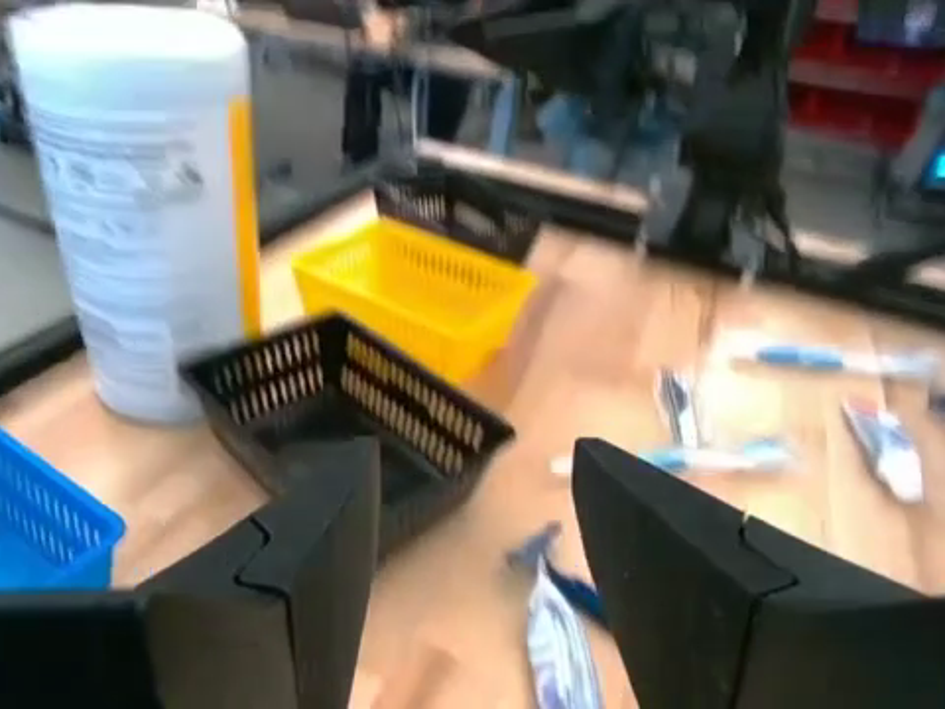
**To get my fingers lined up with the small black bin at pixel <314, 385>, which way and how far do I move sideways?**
3.2 in to the left

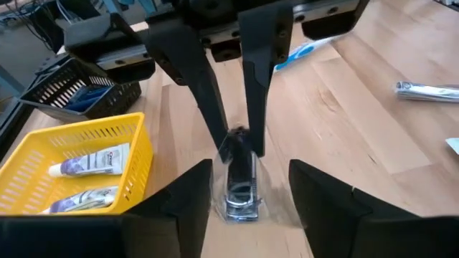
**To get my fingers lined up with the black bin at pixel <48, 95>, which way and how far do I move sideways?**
12.1 in to the left

